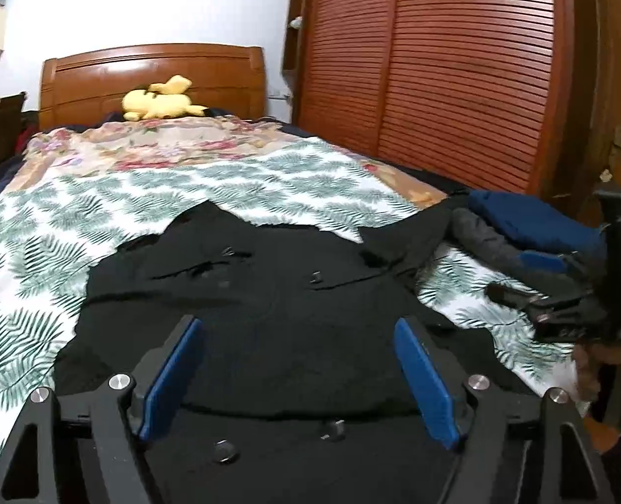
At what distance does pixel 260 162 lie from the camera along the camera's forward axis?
0.920m

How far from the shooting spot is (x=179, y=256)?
1.381 ft

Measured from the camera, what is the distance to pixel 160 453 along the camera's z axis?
183mm

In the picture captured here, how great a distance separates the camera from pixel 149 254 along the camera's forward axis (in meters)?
0.408

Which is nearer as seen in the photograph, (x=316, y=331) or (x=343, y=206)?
(x=316, y=331)

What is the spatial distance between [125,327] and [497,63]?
3.395 ft

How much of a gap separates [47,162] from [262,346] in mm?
1169

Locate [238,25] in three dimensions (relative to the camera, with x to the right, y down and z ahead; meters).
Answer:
(-0.422, -1.372, 1.439)

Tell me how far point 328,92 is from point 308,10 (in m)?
0.549

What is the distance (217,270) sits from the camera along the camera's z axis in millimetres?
413

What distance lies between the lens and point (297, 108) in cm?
152.7

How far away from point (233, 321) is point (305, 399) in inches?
5.04

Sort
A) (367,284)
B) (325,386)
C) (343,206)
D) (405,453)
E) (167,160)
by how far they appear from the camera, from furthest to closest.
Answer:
(167,160) → (343,206) → (367,284) → (325,386) → (405,453)

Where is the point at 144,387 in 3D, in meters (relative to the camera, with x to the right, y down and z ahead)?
(-0.046, 0.038, 0.071)

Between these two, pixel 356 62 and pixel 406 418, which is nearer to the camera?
pixel 406 418

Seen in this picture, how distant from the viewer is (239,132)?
4.409ft

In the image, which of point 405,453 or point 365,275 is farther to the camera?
point 365,275

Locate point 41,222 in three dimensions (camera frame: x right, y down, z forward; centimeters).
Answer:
(-56.7, -5.8, 45.6)

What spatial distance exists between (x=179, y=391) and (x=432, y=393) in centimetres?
8.0

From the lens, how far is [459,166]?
2.745 feet

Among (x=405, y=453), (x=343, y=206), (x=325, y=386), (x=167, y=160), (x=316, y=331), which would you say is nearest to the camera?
(x=405, y=453)

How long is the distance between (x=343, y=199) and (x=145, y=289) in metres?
0.490

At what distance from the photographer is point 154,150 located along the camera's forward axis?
1.045m
